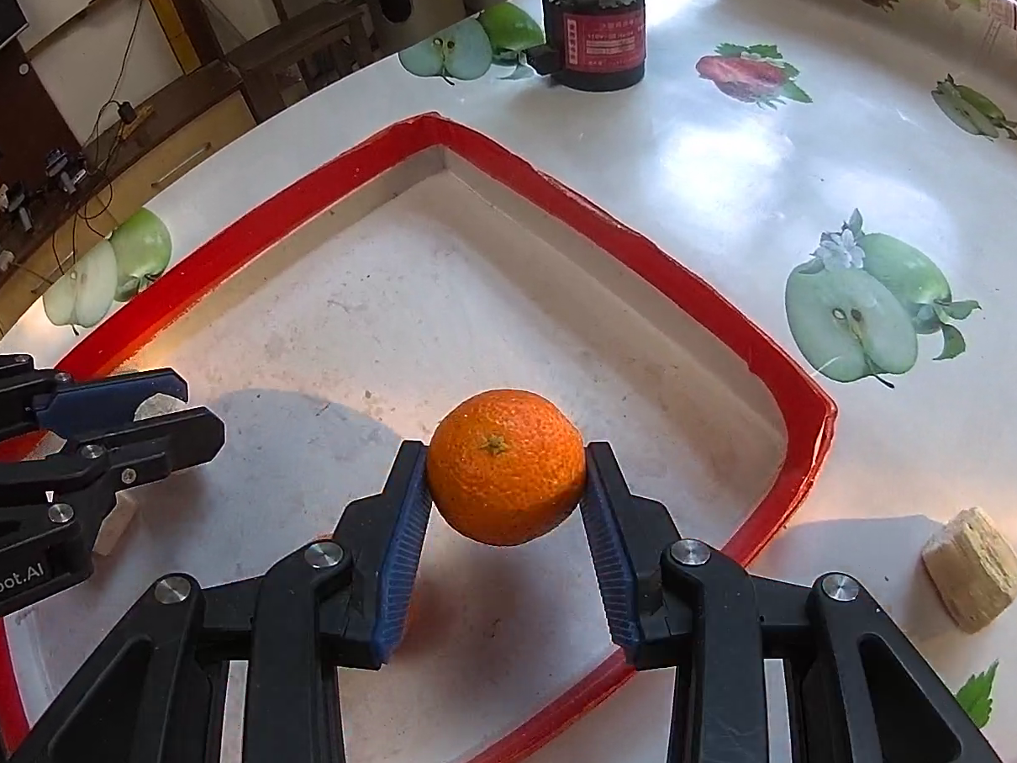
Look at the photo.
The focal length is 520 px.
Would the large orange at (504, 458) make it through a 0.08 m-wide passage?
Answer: yes
